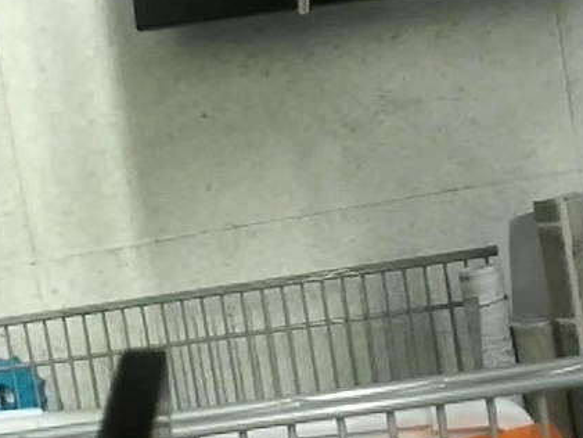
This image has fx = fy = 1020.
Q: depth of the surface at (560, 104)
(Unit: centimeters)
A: Roughly 112.0 cm from the viewpoint.
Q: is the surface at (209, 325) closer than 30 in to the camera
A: no
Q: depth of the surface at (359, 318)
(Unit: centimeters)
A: I'd estimate 106.3 cm.
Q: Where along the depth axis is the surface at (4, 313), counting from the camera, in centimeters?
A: I'd say 112.2 cm.
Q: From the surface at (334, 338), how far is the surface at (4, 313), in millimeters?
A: Somewhere around 370 mm.
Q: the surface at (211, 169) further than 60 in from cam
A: no
